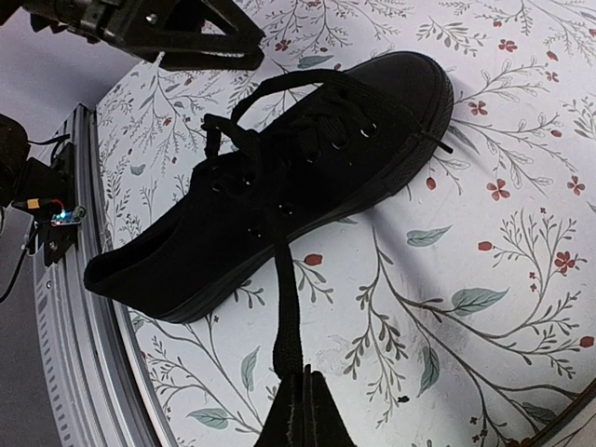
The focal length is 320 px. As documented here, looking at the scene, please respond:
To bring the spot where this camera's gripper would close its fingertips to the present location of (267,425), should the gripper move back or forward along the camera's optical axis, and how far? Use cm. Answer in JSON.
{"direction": "back", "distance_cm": 2.9}

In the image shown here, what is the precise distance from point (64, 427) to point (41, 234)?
10.15 inches

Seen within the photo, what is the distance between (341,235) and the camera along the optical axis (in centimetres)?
18.8

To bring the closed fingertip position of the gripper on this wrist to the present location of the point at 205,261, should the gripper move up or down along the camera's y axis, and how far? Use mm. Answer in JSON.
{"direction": "up", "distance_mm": 32}

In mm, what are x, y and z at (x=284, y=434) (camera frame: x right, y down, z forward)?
(-3, 48, 60)

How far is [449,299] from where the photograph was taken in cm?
15.1

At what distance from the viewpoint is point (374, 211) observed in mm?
185

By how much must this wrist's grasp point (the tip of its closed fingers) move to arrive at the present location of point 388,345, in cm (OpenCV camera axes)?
(4.6, 1.3, 6.1)

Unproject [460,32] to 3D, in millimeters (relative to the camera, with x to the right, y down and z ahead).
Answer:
(135, -159, 210)

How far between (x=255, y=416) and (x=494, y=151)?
0.22 meters

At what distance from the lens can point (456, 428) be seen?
12.4 cm

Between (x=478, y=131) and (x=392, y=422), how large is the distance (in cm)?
18.0

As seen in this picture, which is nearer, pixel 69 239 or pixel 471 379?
pixel 471 379

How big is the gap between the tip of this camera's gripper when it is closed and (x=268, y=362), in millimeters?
89

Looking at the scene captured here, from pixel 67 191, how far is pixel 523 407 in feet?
1.59

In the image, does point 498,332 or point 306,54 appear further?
point 306,54

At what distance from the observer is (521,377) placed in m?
0.12

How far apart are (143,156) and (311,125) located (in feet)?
0.70

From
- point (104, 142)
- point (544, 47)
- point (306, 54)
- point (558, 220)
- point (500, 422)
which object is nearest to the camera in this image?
point (500, 422)

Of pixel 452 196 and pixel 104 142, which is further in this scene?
pixel 104 142

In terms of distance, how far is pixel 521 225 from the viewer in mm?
148

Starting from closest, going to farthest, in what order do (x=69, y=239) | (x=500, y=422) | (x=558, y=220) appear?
(x=500, y=422)
(x=558, y=220)
(x=69, y=239)

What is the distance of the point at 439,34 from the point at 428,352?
0.788 ft

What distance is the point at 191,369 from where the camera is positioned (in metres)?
0.19

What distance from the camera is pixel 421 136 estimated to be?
0.511 ft

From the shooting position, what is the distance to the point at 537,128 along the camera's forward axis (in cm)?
16.1

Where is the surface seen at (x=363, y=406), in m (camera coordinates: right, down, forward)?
(0.034, 0.098, 0.147)
